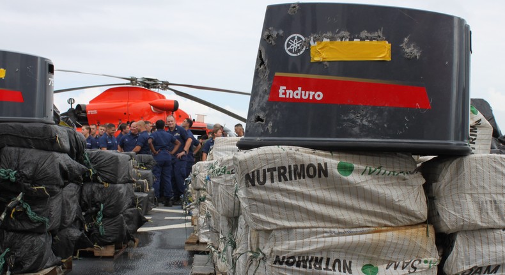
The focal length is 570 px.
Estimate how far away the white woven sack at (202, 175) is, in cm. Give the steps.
Edges: (204, 161), (195, 190)
True size ~ 38.0 cm
Size in the image = sqrt((204 - 195)**2 + (190 - 161)**2) = 30 px
Depth = focal length * true size / size in the image = 570 * 38.0 / 30 = 722.0 cm
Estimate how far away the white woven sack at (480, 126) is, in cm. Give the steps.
Edges: (473, 106), (473, 154)
True size ~ 31.9 cm
Size in the image = 154 - 106 = 48 px
Depth = focal length * true size / size in the image = 570 * 31.9 / 48 = 378.8 cm
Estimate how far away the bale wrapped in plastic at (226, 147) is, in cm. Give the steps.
Edges: (207, 160), (241, 137)
True size ~ 44.1 cm
Size in the image = sqrt((241 - 207)**2 + (160 - 137)**2) = 41 px
Depth = focal length * true size / size in the image = 570 * 44.1 / 41 = 613.1 cm
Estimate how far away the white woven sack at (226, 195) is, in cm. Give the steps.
Edges: (222, 174), (229, 217)
True size ~ 27.5 cm
Size in the image = sqrt((229 - 222)**2 + (217 - 174)**2) = 44 px
Depth = focal length * true size / size in the image = 570 * 27.5 / 44 = 356.2 cm
